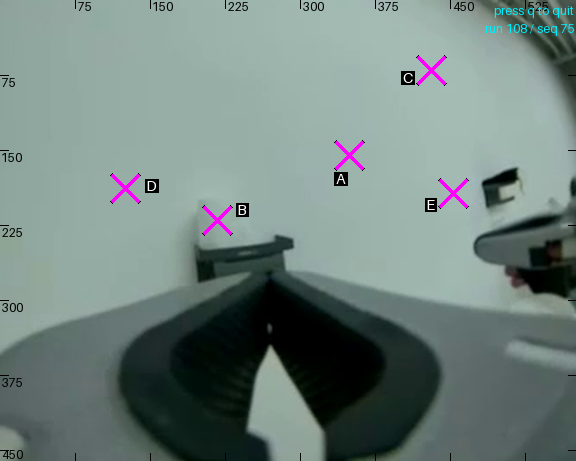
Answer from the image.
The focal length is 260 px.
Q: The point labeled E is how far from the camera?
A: 102.5 centimetres
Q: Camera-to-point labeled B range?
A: 61.3 centimetres
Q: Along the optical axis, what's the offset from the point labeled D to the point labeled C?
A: 48.8 centimetres
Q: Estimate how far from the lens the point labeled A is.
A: 78.3 centimetres
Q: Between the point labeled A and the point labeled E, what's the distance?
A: 56.5 centimetres
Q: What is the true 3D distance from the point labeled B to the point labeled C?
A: 116.5 centimetres
